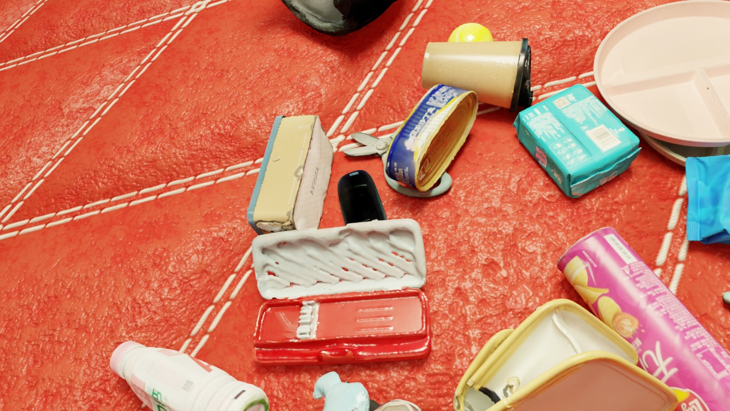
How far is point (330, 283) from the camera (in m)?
0.55
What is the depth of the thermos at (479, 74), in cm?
68.3
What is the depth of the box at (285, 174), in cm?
67.3
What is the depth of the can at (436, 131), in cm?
64.1
